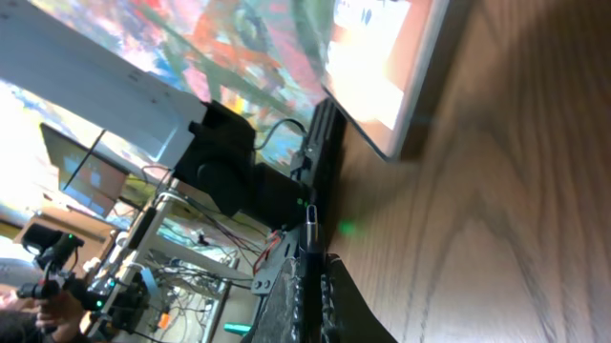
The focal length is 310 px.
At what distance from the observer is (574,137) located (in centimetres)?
18.7

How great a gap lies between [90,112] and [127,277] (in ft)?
3.799

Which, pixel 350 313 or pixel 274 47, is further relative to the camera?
pixel 274 47

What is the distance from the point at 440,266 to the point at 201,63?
39.84 inches

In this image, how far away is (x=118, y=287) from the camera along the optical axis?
1160 millimetres

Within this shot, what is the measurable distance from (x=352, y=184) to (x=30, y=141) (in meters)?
2.402

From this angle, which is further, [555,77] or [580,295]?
[555,77]

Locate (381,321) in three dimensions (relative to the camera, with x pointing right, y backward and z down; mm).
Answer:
(58, -229, 113)

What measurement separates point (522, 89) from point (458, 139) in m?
0.057

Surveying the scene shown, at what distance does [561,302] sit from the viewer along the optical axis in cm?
15.3

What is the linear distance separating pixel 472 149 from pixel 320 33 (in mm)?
686

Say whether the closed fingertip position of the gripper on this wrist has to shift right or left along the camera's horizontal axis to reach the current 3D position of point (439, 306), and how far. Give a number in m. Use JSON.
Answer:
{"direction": "right", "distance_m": 0.089}

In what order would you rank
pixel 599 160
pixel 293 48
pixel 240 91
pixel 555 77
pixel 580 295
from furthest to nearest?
pixel 240 91
pixel 293 48
pixel 555 77
pixel 599 160
pixel 580 295

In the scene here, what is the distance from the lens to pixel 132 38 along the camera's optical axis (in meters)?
1.019

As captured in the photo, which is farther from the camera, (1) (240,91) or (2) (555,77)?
(1) (240,91)

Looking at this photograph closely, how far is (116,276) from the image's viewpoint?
1214 millimetres

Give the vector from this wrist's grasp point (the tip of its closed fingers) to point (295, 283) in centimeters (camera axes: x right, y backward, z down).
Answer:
(-0.2, 1.6, -0.6)

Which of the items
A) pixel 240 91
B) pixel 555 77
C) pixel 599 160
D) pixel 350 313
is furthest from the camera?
pixel 240 91

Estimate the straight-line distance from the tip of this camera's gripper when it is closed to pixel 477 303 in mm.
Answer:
144

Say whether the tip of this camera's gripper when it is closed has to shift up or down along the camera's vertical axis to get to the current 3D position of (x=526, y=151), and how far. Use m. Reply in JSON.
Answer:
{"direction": "up", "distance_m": 0.047}

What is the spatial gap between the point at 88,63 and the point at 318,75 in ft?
2.482

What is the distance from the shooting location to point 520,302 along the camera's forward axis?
16.6 centimetres

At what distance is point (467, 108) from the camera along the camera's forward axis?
268 mm

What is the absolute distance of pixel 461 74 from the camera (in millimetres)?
295

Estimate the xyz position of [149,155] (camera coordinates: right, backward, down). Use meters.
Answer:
(-0.136, -0.273, -0.013)

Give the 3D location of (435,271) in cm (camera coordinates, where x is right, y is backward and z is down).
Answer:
(9.3, -21.5, 7.1)

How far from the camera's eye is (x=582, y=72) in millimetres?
203
